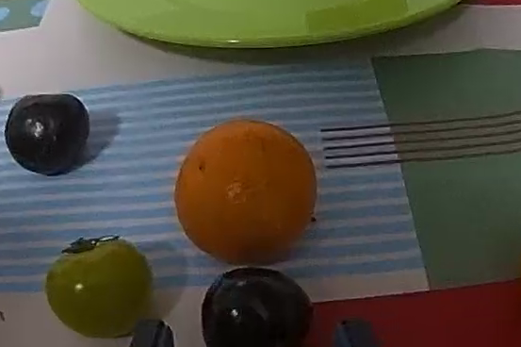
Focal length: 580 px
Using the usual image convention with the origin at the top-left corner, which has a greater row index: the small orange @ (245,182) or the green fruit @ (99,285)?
the green fruit
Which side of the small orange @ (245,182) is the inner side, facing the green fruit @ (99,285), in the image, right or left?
left
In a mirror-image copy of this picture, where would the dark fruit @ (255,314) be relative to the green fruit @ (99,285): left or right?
left
